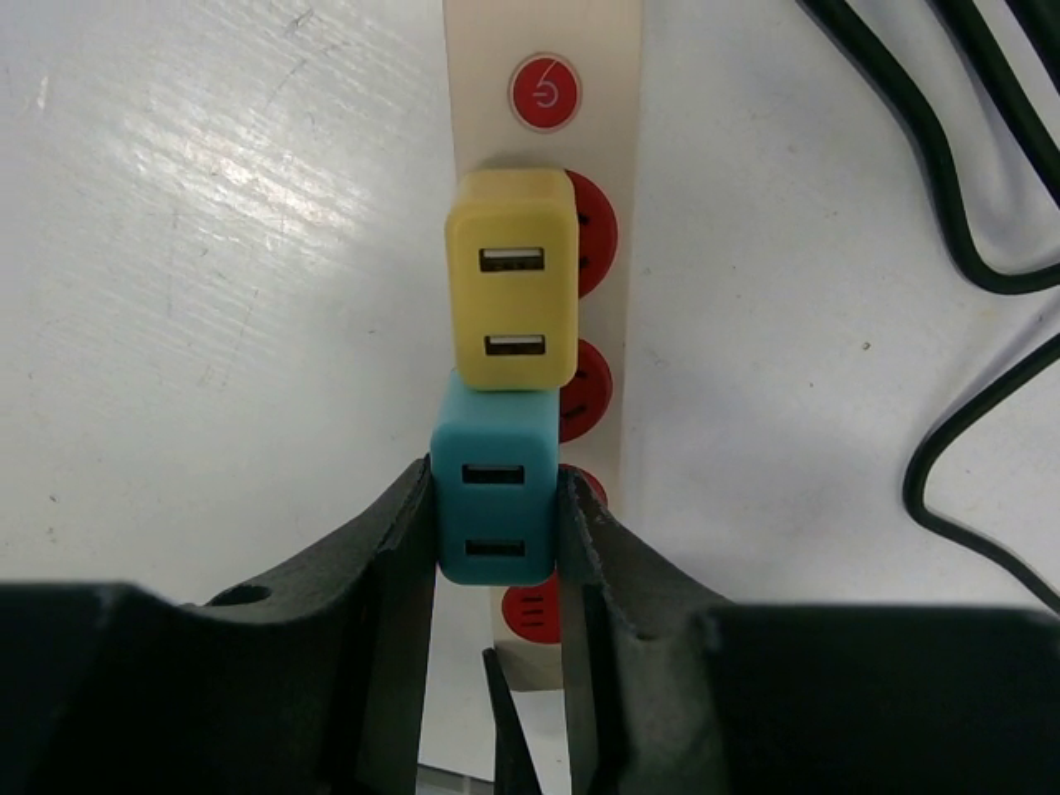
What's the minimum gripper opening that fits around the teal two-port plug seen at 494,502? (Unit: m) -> 0.024 metres
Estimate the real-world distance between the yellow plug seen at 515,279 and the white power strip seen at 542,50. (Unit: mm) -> 60 millimetres
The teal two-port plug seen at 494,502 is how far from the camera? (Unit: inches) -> 5.2 inches
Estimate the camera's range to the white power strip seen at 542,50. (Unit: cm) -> 14.8 centimetres
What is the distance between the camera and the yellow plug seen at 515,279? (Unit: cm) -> 12.8 centimetres
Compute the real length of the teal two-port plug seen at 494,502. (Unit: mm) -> 41 millimetres
